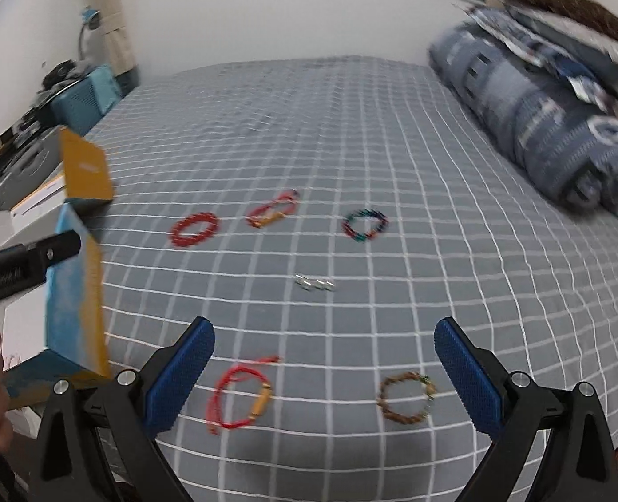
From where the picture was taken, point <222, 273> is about 34.3 cm away.
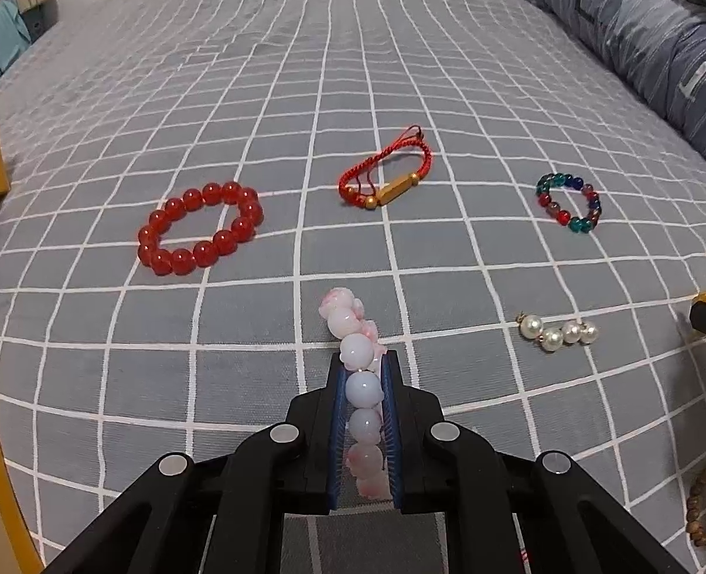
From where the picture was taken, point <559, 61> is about 46.8 cm away.
